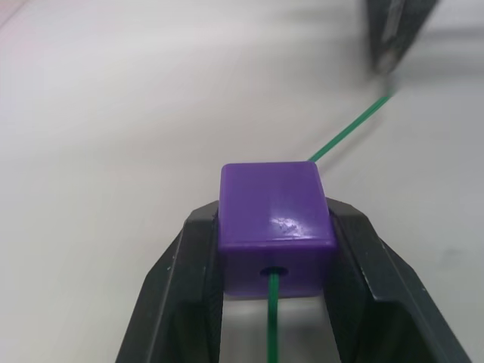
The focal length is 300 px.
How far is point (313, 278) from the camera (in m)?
0.08
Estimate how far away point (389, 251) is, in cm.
6.4
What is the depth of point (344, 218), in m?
0.07
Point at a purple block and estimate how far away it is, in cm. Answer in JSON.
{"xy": [274, 223], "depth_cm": 7.4}
